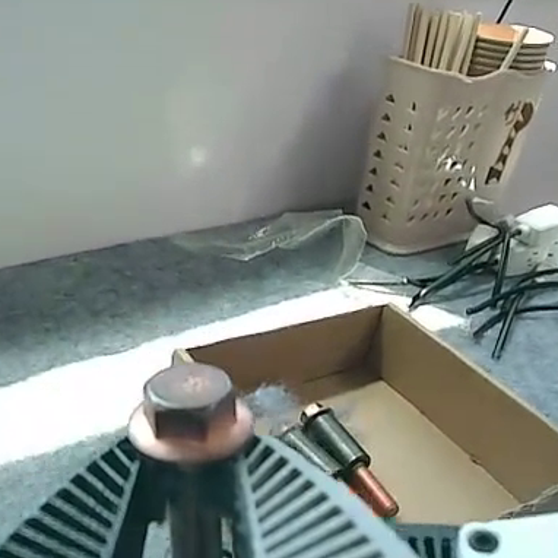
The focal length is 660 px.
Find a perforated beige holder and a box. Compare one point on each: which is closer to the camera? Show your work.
Perforated beige holder: pixel (447, 129), depth ≈ 54.5 cm
Box: pixel (463, 453), depth ≈ 37.2 cm
Depths: 37.2 < 54.5
Closer: box
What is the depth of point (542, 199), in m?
0.853
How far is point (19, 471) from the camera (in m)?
0.334
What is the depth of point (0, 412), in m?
0.369
